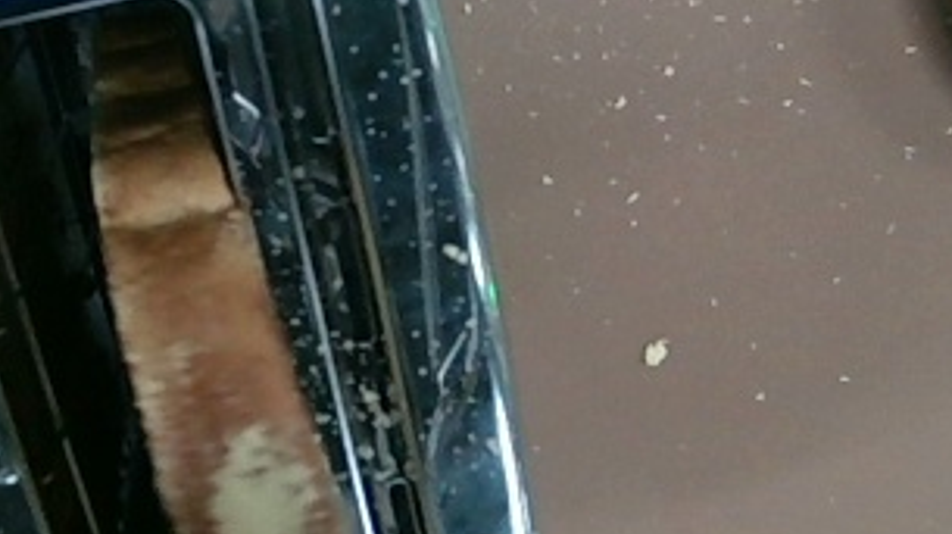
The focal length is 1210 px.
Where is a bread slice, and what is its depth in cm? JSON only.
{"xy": [241, 469], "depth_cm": 12.8}
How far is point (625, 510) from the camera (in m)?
0.405
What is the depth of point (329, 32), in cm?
15.2
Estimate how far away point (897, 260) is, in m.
0.401
